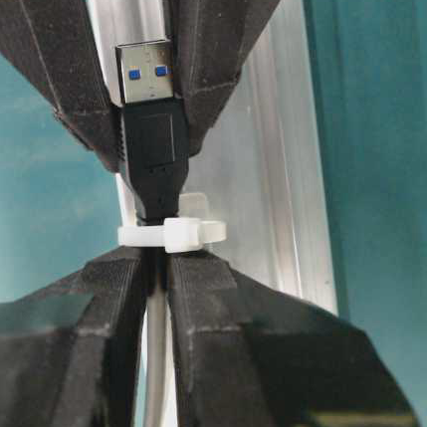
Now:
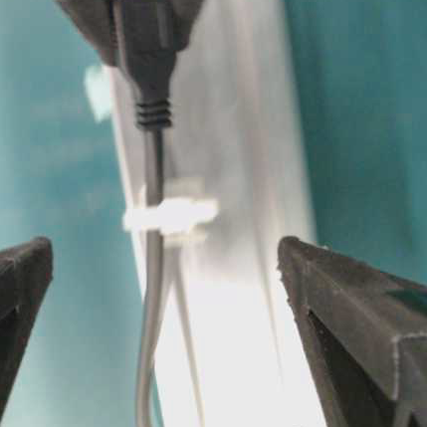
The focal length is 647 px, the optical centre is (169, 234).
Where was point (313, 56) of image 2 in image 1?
[336, 48]
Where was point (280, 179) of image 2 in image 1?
[298, 193]
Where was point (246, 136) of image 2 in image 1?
[261, 142]
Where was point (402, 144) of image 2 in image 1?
out of view
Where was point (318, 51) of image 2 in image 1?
[342, 42]
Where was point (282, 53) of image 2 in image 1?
[306, 46]
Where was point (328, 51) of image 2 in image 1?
[355, 43]
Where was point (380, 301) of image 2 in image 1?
on the gripper
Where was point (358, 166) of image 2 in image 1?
[383, 176]
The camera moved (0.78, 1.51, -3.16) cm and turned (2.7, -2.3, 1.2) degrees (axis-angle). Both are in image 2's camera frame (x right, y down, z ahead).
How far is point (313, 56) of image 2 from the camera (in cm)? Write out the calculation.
Match in image 1: (336, 48)
Lens distortion: small
Without the rotation = (336, 48) rotated by (-2.7, 2.3, -1.2) degrees = (358, 75)
Shift in x = 358 - 313 = 45 px
Pixels from centre = 358 - 169 = 189 px
Depth = (focal length · move right - pixels from centre · move ahead) / shift = (647 · 0.78 - 189 · (-3.16)) / 45 = (504.66 - (-597.24)) / 45 = 1101.9 / 45 = 24.5 cm
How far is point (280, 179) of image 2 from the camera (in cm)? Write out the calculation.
Match in image 1: (298, 193)
Lens distortion: small
Without the rotation = (298, 193) rotated by (-2.7, 2.3, -1.2) degrees = (324, 220)
Shift in x = 324 - 280 = 44 px
Pixels from centre = 324 - 169 = 155 px
Depth = (focal length · move right - pixels from centre · move ahead) / shift = (647 · 0.78 - 155 · (-3.16)) / 44 = (504.66 - (-489.8)) / 44 = 994.46 / 44 = 22.6 cm
